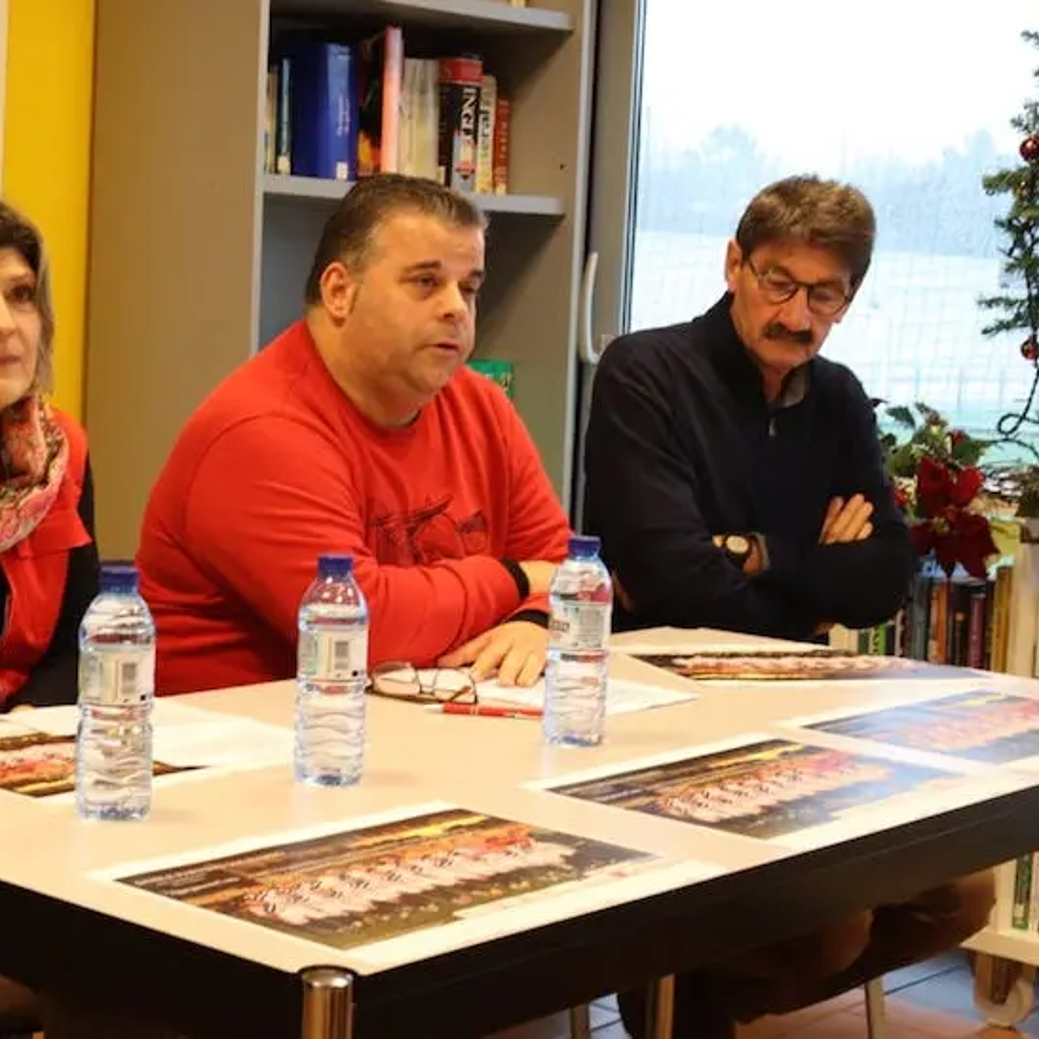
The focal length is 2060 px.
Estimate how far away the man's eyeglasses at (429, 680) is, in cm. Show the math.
Edges: (368, 678), (475, 688)
True size ≈ 12.6 cm
Size in the image = √((475 − 368)² + (688 − 678)²) = 107 px
Distance from the camera = focal length × true size / size in the image = 2060 × 12.6 / 107 = 242.6 cm
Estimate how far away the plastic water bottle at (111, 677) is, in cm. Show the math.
Edges: (119, 563), (112, 821)
True size ≈ 22.7 cm
Size in the image = √((119 − 112)² + (821 − 563)²) = 258 px
Distance from the camera = focal length × true size / size in the image = 2060 × 22.7 / 258 = 181.2 cm
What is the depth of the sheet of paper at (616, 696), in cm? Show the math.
Edges: (476, 696), (695, 696)
True size ≈ 25.7 cm
Size in the image = 695 − 476 = 219 px
Distance from the camera = focal length × true size / size in the image = 2060 × 25.7 / 219 = 241.7 cm
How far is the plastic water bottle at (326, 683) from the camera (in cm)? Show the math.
Edges: (335, 552), (329, 785)
True size ≈ 22.5 cm
Size in the image = √((335 − 329)² + (785 − 552)²) = 233 px
Distance from the camera = focal length × true size / size in the image = 2060 × 22.5 / 233 = 198.9 cm
